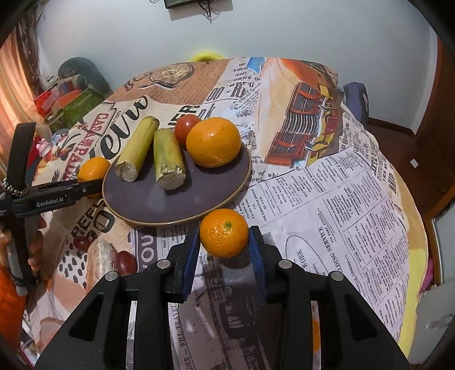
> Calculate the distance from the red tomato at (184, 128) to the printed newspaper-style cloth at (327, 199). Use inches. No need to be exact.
8 inches
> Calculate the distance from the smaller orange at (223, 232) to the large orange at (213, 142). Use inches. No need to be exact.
4 inches
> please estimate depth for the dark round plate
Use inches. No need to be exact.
7 inches
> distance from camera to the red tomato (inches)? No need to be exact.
9 inches
